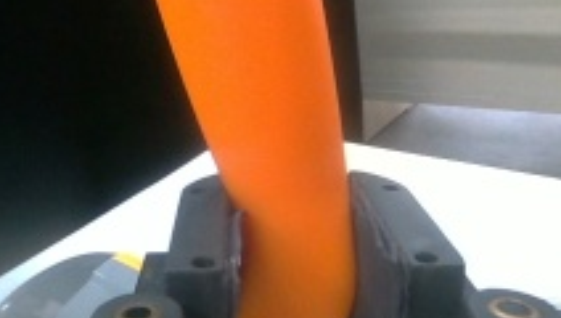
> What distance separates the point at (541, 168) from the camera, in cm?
Somewhere near 169 centimeters.
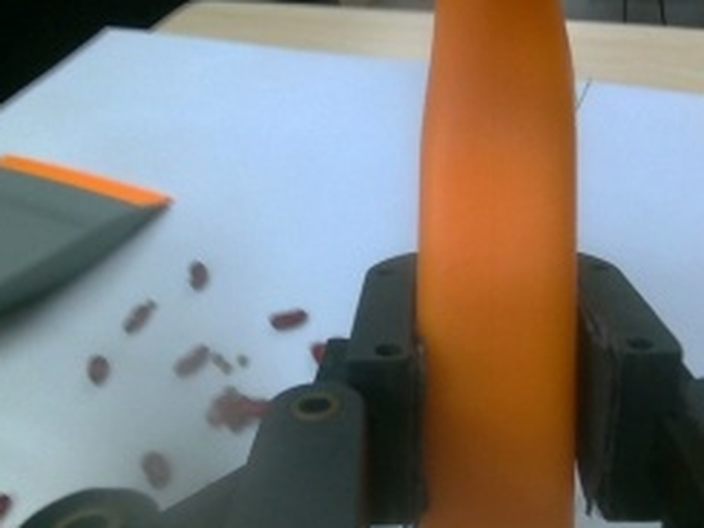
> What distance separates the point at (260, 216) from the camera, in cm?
Somewhere near 36 centimeters.
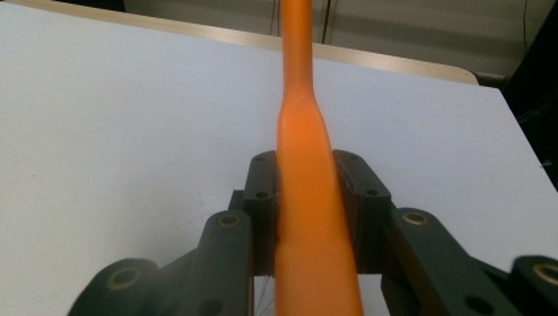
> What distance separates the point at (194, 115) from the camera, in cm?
Somewhere near 24 centimeters.
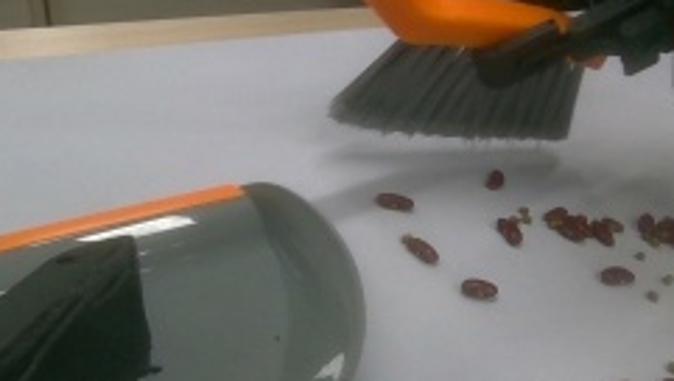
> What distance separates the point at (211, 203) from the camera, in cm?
Somewhere near 26 centimeters.
